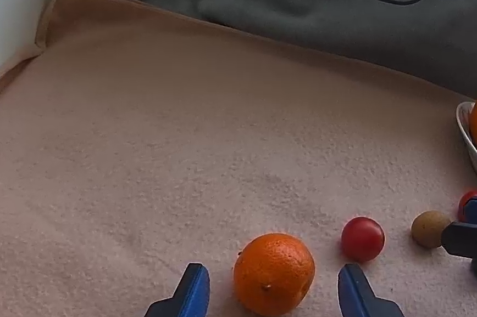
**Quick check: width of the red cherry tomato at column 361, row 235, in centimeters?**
I'd put it at 2.5 centimeters.

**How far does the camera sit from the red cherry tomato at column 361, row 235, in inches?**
I'd say 7.1 inches.

